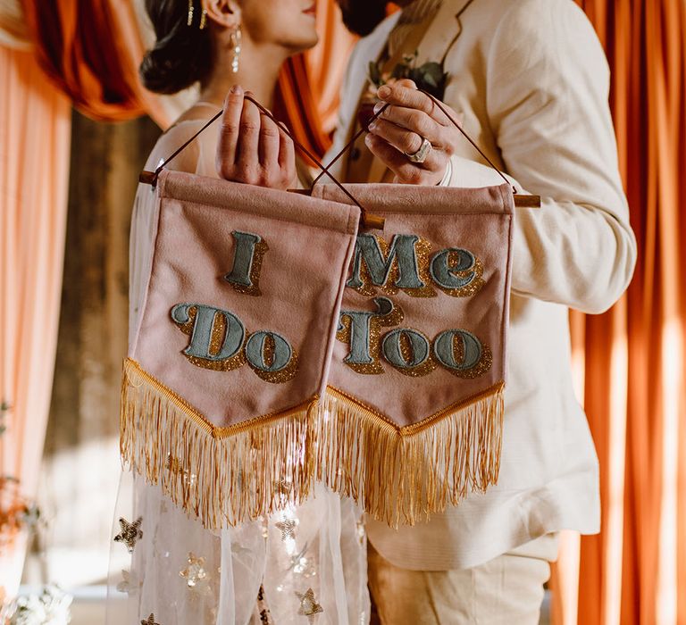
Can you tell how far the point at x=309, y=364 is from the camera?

91.5 centimeters.

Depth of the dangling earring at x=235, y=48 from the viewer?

129.7 centimeters.

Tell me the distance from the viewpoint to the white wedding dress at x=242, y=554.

103.2 centimeters.

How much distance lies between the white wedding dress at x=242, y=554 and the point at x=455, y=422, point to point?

25.9 centimeters.

